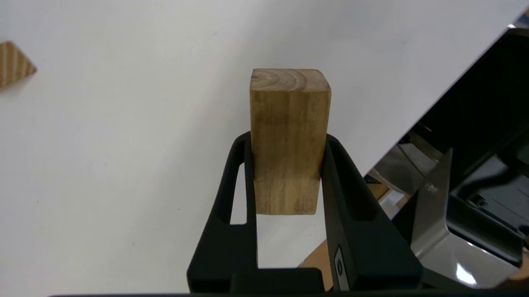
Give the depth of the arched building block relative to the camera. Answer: 10.2 cm.
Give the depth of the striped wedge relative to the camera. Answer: 20.2 cm.
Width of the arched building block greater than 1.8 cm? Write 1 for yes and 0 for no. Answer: 1
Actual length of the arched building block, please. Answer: 6.4 cm.
